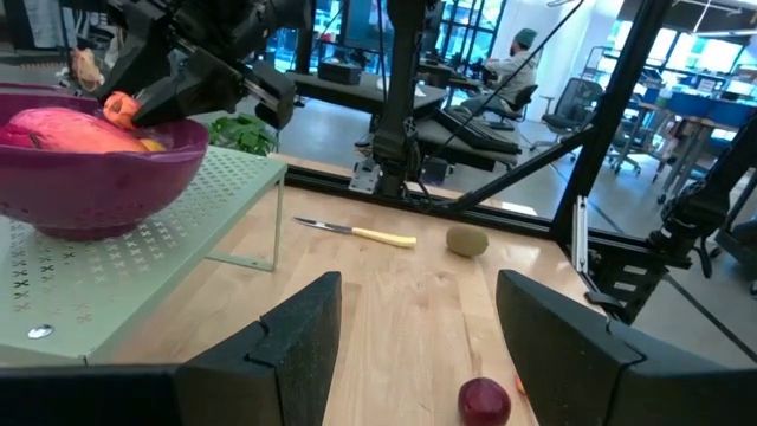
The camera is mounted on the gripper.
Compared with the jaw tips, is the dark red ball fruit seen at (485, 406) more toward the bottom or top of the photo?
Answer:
The dark red ball fruit seen at (485, 406) is closer to the bottom edge than the jaw tips.
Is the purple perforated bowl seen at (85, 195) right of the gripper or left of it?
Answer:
I'm going with left.
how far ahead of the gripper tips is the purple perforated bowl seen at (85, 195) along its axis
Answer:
Close to 10.1 centimetres.
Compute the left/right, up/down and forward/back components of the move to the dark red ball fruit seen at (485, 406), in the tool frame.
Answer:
You'd move 8.2 centimetres right, 22.0 centimetres down and 16.6 centimetres forward.
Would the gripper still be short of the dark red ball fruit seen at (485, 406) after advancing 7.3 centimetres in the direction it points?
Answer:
yes
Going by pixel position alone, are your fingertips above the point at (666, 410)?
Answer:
Yes.
